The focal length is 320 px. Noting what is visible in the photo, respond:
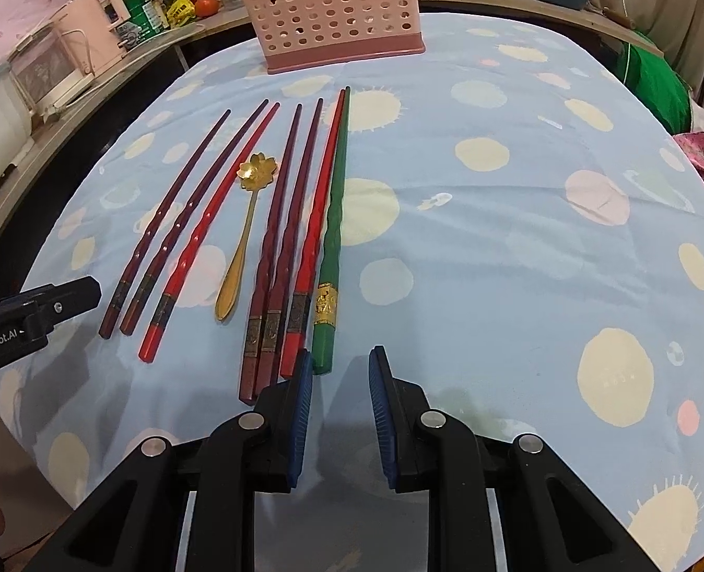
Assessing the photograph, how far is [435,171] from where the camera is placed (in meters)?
0.178

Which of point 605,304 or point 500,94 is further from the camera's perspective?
point 500,94

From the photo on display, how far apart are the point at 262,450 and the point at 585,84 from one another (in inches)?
15.54

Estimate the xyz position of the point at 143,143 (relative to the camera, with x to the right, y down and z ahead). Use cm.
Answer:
(-23.7, -16.2, 28.8)

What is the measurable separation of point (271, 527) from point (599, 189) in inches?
9.67

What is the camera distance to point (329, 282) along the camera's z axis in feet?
0.488

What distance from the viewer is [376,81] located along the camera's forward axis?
0.816ft

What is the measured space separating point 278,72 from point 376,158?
0.228 meters

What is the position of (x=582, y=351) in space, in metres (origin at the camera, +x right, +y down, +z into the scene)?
(0.100, 0.029, 0.112)

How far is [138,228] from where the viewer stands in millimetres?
206

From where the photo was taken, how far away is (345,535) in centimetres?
9.4

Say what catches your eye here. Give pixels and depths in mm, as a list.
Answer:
- green chopstick (332, 237): 164 mm

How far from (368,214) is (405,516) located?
5.64 inches

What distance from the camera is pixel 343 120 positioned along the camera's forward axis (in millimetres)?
221

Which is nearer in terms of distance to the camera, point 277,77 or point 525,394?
point 525,394

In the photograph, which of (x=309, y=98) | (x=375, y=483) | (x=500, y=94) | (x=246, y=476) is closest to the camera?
(x=246, y=476)

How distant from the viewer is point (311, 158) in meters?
0.204

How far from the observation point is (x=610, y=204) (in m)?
0.144
